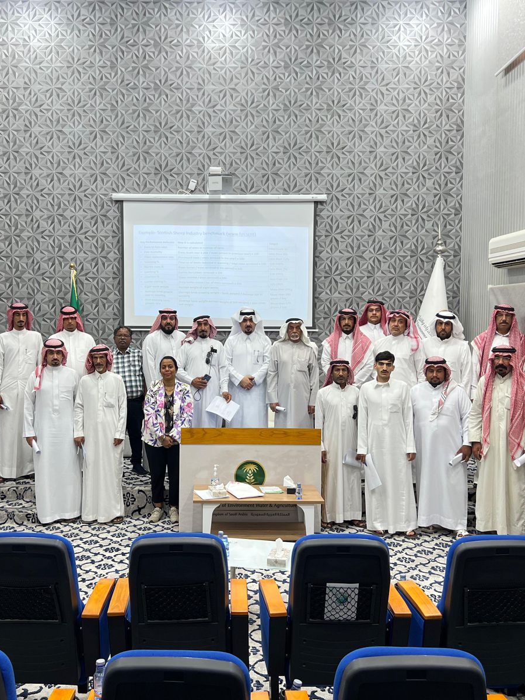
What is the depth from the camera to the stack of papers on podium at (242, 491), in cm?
493.4
